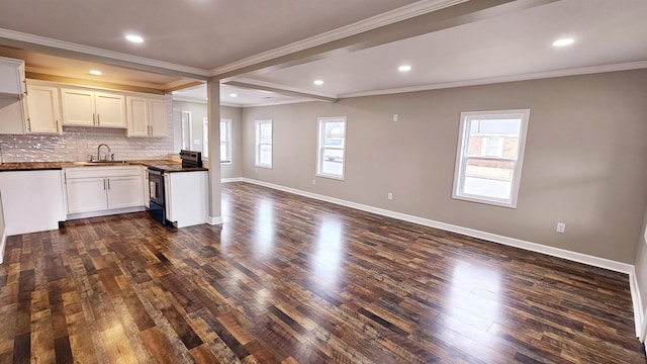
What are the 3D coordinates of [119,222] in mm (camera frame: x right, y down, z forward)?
(-3270, 657, 4766)

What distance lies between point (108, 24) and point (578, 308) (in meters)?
5.03

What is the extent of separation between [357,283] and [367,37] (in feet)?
7.61

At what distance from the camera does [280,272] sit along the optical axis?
10.5 ft

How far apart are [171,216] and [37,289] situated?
2013mm

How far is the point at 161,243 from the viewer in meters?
3.96

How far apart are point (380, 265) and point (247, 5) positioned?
2925 millimetres

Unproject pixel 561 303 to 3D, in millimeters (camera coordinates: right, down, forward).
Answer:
(2256, 1154, 2812)

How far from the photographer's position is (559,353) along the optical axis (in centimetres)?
214

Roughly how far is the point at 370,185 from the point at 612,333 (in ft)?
13.6

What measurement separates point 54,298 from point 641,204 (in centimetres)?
614

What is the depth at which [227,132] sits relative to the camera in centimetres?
906

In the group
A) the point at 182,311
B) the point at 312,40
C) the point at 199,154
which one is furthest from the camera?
the point at 199,154

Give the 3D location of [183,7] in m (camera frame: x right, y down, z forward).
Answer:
(-1.08, -1.34, 2.29)

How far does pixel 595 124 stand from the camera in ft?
12.0

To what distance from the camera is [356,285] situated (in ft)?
9.86

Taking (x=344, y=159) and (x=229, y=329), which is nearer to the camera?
(x=229, y=329)

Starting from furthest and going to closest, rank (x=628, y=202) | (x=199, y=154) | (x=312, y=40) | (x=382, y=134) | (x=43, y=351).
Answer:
(x=382, y=134), (x=199, y=154), (x=628, y=202), (x=312, y=40), (x=43, y=351)

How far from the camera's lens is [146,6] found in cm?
230

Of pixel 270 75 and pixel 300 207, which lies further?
pixel 300 207

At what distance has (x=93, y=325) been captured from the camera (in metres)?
2.23

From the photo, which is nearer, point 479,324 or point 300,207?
point 479,324

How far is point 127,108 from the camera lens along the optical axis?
17.5 ft
